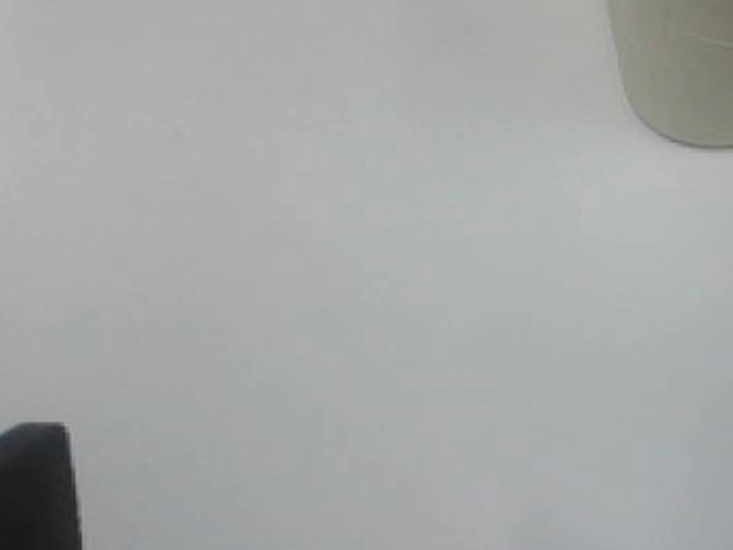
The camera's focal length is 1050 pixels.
- between the spot at pixel <614, 481> and the spot at pixel <641, 166> which is further from camera
Options: the spot at pixel <641, 166> | the spot at pixel <614, 481>
- the spot at pixel <641, 166>
- how far away is the spot at pixel <463, 475> from the camera in this shot
Options: 120.6 centimeters | 18.2 centimeters | 34.1 centimeters | 64.2 centimeters
- 34.1 centimeters
- How far back from the lens is the spot at pixel <683, 265>?
Options: 71.1 centimeters | 36.9 centimeters
- 36.9 centimeters
- how about the spot at pixel <337, 446>, is it farther than 60 centimeters from the camera
Options: Yes | No
- No
- Camera distance of the spot at pixel <377, 399>?
Options: 51.1 centimeters | 35.7 centimeters
- 35.7 centimeters
- Given 20 centimeters, is the spot at pixel <307, 431> nearer the camera than that?
Options: Yes | No
- No
- I'd like to know the distance between the spot at pixel <614, 481> and the spot at pixel <307, 431>.
Options: 6.0 centimeters | 10.1 centimeters | 17.2 centimeters | 29.2 centimeters
- 10.1 centimeters
- What distance is there between the spot at pixel <683, 265> and the spot at pixel <463, 475>?
Options: 11.0 centimeters | 15.7 centimeters
- 11.0 centimeters
